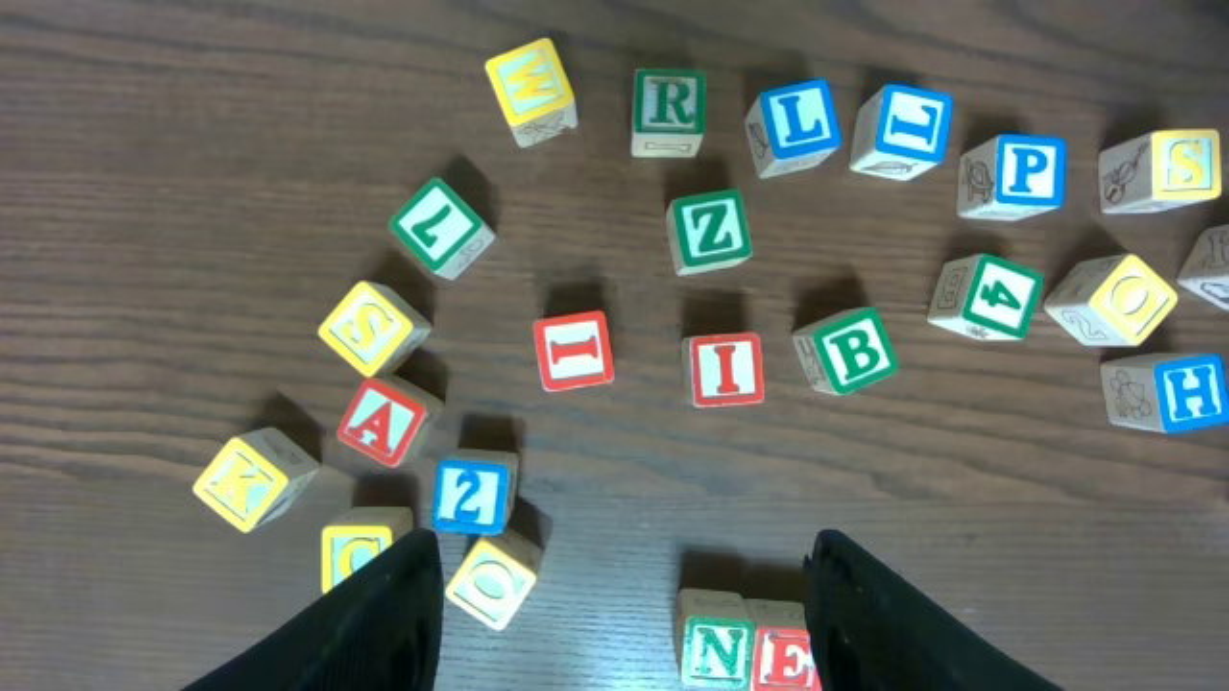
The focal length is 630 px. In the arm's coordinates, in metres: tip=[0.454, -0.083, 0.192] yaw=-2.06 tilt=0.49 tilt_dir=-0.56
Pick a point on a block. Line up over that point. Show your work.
Block: at (250, 486)
Spot straight below the gripper: (600, 430)
Gap right in the image ≈ -0.146 m
Gap up in the image ≈ -0.022 m
Image right, in the arm's axes = (cos(yaw), sin(yaw)) = (cos(-2.06), sin(-2.06)) = (-0.470, -0.883)
Image up, in the arm's axes = (-sin(yaw), cos(yaw)) = (0.883, -0.470)
Move = gap right × image right + gap up × image up = -0.146 × (-0.470, -0.883) + (-0.022) × (0.883, -0.470) = (0.049, 0.139) m
New position = tip + move = (0.454, -0.083) + (0.049, 0.139) = (0.503, 0.056) m
Distance to move = √(0.049² + 0.139²) = 0.147 m
Lined up before the move (within 0.02 m)? 0.147 ≥ 0.02, so no
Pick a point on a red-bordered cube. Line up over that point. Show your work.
Red-bordered cube: at (569, 336)
Spot straight below the gripper: (600, 430)
Gap right in the image ≈ -0.013 m
Gap up in the image ≈ 0.042 m
Image right, in the arm's axes = (cos(yaw), sin(yaw)) = (cos(-2.06), sin(-2.06)) = (-0.470, -0.883)
Image up, in the arm's axes = (-sin(yaw), cos(yaw)) = (0.883, -0.470)
Move = gap right × image right + gap up × image up = -0.013 × (-0.470, -0.883) + 0.042 × (0.883, -0.470) = (0.043, -0.008) m
New position = tip + move = (0.454, -0.083) + (0.043, -0.008) = (0.497, -0.091) m
Distance to move = √(0.043² + (-0.008)²) = 0.044 m
Lined up before the move (within 0.02 m)? 0.044 ≥ 0.02, so no
